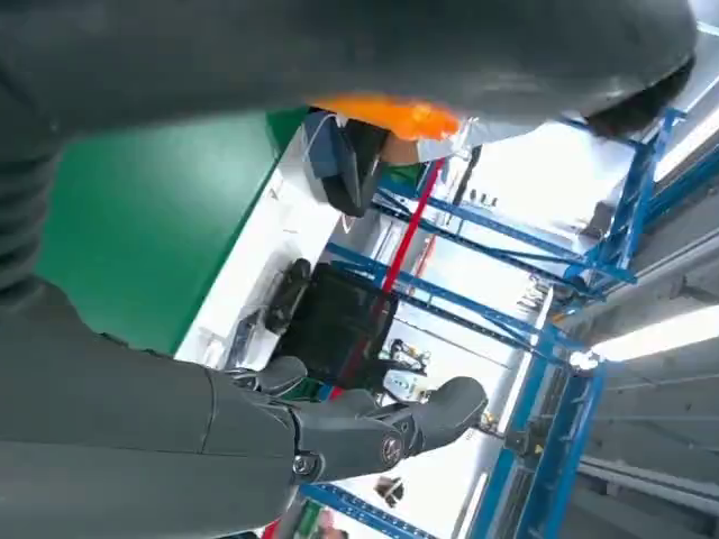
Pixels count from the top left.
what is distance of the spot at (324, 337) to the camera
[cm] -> 208.5
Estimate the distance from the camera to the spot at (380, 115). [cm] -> 70.3
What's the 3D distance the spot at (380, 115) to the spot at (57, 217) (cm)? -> 43.6
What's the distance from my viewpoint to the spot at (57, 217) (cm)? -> 45.2
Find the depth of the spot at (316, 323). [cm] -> 209.2
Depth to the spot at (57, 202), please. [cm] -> 44.5
